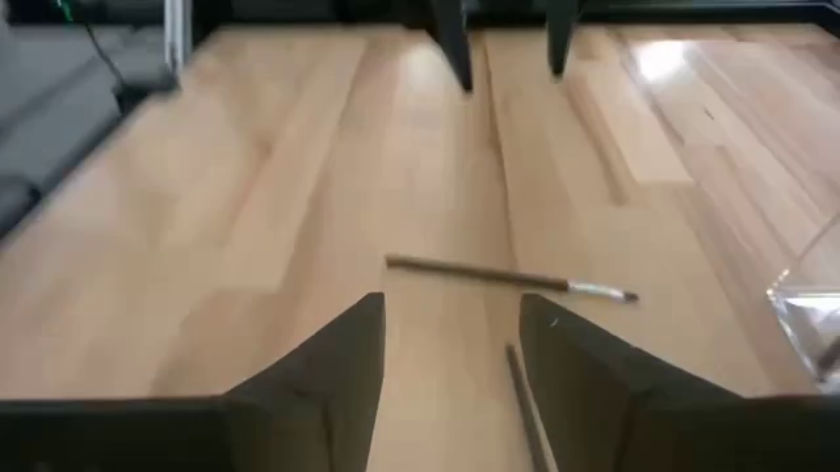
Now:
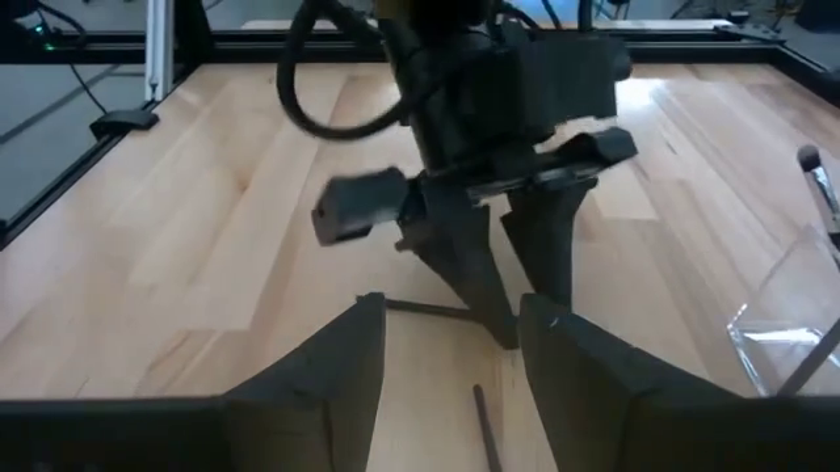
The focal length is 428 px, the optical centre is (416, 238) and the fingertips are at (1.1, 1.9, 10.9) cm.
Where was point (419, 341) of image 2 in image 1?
[448, 299]
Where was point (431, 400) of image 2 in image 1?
[462, 358]
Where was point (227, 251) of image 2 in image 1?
[254, 215]
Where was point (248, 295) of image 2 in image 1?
[277, 258]
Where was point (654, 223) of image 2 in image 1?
[689, 187]
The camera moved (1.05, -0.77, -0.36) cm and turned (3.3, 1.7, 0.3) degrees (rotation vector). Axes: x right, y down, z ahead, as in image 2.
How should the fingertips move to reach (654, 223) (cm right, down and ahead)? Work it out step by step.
Match in image 1: (689, 187)
Lens distortion: small, but there's too little parallax to triangulate reliably
Estimated depth ≈ 30.8 cm
Right of the camera ≈ 17.3 cm
Down from the camera ≈ -1.1 cm
From the fingertips = (right, down, depth) - fingertips = (17.3, -1.1, 30.8) - (1.1, 1.9, 10.9) = (16.2, -3.0, 19.9) cm
Between the fingers? no
